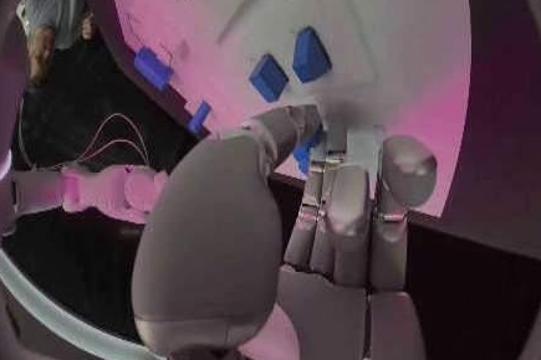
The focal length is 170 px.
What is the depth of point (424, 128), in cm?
8.4
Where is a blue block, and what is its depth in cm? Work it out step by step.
Pixel: (311, 61)
Edge pixels: (297, 36), (318, 77)
Span in pixels = sqrt((318 - 297)**2 + (77 - 36)**2) = 46 px
True span ~ 2.2 cm
Depth = focal length * true span / span in pixels = 170 * 2.2 / 46 = 8.1 cm
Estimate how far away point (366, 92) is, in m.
0.09
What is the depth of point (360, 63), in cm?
7.7
